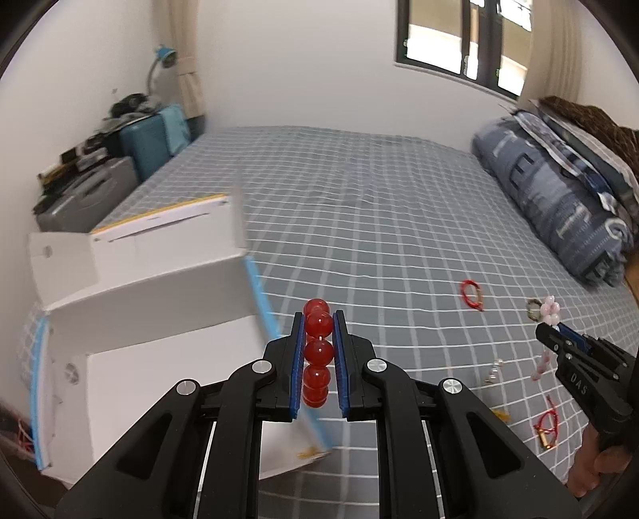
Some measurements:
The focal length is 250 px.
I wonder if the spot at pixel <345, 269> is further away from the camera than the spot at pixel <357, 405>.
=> yes
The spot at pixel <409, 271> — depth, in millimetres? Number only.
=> 457
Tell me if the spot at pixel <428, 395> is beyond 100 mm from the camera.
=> no
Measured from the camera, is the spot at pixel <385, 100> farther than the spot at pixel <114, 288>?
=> yes
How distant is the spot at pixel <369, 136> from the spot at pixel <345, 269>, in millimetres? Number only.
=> 857
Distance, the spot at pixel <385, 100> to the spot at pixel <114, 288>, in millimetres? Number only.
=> 1215
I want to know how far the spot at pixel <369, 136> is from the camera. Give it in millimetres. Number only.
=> 1031
